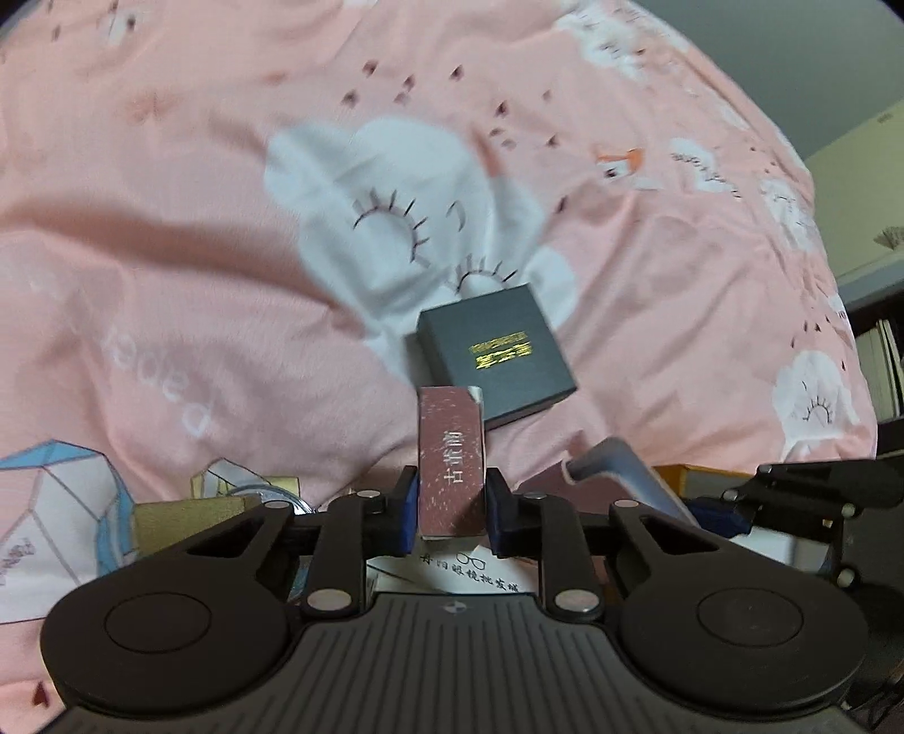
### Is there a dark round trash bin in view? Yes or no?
no

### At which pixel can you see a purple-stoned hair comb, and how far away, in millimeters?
No purple-stoned hair comb in view, so I can't say.

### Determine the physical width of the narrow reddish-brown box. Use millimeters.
That'd be about 22 mm.

